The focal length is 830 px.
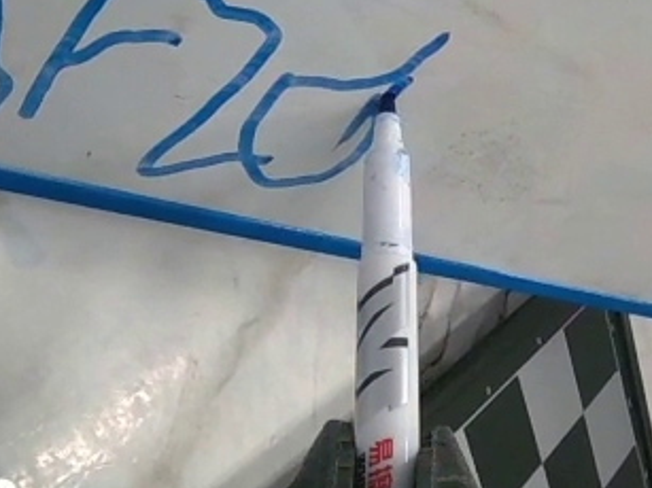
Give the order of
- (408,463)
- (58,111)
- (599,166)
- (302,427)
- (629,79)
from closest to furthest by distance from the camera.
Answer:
(408,463) → (58,111) → (629,79) → (599,166) → (302,427)

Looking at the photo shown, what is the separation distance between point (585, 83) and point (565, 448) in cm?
17.2

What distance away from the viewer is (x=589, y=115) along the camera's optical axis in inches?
6.40

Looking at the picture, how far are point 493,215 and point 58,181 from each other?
9.0cm

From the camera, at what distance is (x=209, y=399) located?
0.204m

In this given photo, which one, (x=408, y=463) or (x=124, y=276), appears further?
(x=124, y=276)

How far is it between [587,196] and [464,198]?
3.1cm

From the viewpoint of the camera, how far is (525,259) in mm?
203

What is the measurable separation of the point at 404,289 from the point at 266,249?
92mm

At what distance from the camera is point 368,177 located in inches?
5.70

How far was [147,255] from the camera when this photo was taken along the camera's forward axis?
0.196m

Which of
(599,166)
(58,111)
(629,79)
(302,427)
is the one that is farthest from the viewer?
(302,427)

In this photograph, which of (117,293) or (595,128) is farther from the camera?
(117,293)

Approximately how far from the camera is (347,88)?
144 mm

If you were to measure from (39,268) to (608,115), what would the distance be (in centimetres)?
11.9

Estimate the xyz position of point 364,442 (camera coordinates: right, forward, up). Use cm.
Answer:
(0.6, 11.9, -2.9)

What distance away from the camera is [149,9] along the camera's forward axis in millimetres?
124

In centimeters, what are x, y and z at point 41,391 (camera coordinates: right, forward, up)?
(-5.7, 17.5, -3.0)

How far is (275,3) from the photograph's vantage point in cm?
12.7

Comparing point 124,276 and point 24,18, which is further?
point 124,276

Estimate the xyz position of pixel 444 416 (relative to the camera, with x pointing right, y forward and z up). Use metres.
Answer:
(0.035, 0.239, -0.051)

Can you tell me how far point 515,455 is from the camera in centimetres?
26.3

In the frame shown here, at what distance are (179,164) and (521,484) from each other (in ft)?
0.562
